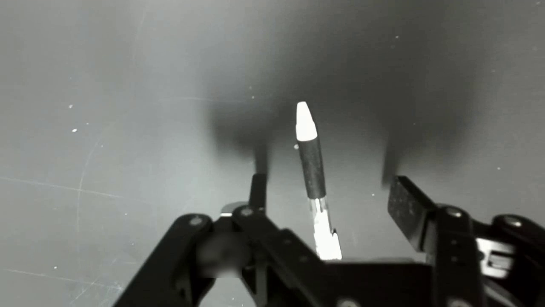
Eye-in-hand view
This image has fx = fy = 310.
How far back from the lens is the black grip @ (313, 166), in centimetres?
17.9 cm

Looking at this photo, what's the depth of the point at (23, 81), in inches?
6.3 in

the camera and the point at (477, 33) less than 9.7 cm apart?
Nope

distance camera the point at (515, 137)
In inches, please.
6.9 in

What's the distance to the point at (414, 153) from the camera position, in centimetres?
17.7 cm

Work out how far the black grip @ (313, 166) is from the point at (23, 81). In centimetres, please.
15.9 cm

